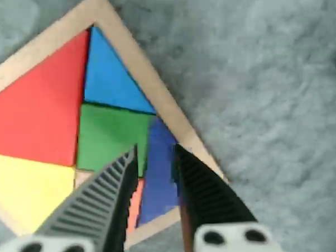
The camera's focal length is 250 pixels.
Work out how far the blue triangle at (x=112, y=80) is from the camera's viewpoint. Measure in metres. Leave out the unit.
0.121
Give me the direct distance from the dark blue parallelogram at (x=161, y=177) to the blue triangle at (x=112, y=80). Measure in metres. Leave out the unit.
0.059
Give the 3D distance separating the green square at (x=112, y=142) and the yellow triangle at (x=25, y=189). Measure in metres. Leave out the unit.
0.058
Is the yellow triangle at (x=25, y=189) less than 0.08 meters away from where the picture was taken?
no
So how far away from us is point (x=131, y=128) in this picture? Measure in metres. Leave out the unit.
0.130
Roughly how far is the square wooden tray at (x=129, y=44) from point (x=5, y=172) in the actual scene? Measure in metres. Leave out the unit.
0.098
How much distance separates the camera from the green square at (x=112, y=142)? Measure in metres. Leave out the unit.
0.133
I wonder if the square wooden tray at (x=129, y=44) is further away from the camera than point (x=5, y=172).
no
